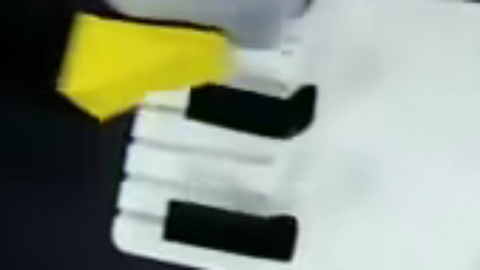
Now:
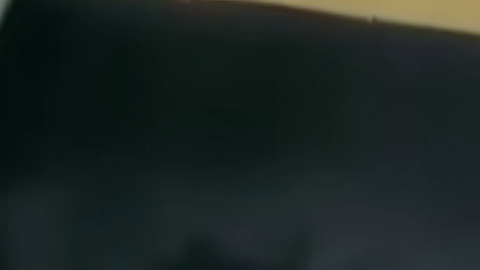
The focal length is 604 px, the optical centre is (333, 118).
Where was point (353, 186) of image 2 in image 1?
out of view
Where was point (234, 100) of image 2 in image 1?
out of view
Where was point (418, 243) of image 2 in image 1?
out of view
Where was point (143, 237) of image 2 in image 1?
out of view
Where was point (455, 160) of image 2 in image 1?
out of view
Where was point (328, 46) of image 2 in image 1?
out of view
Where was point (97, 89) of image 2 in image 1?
out of view
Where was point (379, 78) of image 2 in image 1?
out of view
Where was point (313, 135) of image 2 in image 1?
out of view
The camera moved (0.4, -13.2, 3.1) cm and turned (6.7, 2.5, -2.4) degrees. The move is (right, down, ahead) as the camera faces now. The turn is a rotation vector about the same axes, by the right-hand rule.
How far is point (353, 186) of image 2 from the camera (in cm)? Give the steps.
Same point in image 1: out of view, so can't triangulate
Depth by eye ≈ 33.6 cm
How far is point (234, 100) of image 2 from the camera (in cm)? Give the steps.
Same point in image 1: out of view, so can't triangulate
Depth by eye ≈ 36.1 cm
